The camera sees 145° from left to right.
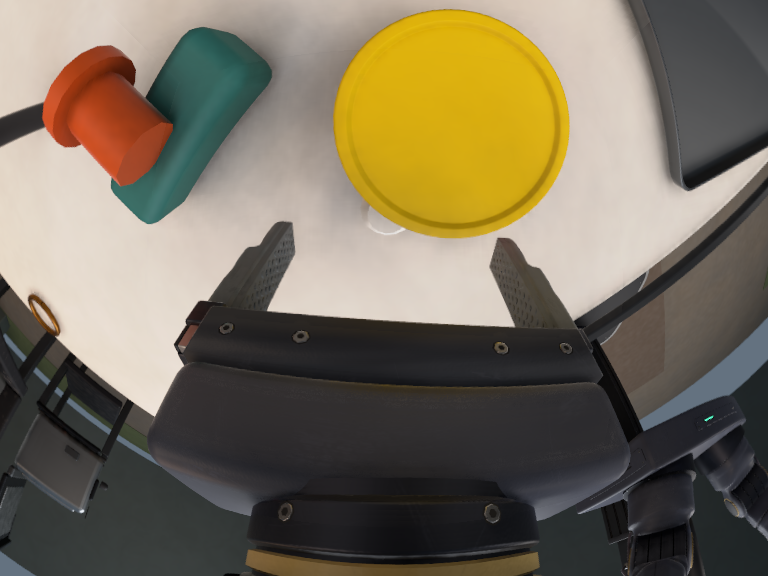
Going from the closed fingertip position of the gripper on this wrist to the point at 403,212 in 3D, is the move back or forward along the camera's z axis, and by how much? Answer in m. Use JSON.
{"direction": "back", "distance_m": 0.040}

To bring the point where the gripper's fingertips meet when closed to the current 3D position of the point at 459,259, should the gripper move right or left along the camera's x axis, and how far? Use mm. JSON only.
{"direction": "right", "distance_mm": 44}

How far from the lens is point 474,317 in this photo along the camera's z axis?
0.747 feet

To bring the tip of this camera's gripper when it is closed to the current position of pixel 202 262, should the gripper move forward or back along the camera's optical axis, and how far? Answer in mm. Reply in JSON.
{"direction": "forward", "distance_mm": 41}

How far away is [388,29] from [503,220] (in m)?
0.089

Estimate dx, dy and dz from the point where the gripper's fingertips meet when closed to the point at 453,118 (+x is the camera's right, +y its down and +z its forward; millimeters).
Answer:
(20, -39, -64)

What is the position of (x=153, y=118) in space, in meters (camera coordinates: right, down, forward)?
(-0.094, -0.069, 0.085)

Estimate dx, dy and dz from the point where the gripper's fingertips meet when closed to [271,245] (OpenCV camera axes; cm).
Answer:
(-5.8, 0.4, -2.9)

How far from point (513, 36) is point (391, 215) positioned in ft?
0.287

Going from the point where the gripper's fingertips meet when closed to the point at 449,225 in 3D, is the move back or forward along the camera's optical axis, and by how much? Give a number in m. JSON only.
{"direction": "back", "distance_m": 0.037}

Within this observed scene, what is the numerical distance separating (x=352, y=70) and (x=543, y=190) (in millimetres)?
89

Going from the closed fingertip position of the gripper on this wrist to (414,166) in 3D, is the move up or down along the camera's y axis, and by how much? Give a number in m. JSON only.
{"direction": "up", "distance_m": 0.023}

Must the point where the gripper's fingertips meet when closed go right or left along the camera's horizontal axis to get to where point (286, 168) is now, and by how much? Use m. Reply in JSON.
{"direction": "left", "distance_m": 0.063}

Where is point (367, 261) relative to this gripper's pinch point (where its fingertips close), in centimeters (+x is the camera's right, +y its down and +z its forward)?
(-1.7, 0.6, 3.8)

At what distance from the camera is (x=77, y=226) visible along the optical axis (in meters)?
0.179

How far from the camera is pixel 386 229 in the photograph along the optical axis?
15.1 centimetres

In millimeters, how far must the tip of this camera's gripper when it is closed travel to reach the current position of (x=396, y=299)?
65

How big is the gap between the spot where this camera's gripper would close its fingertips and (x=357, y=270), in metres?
0.050

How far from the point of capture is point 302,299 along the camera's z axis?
0.221 metres

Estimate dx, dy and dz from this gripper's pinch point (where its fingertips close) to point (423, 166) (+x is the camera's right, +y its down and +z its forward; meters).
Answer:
(0.009, -0.023, -0.051)
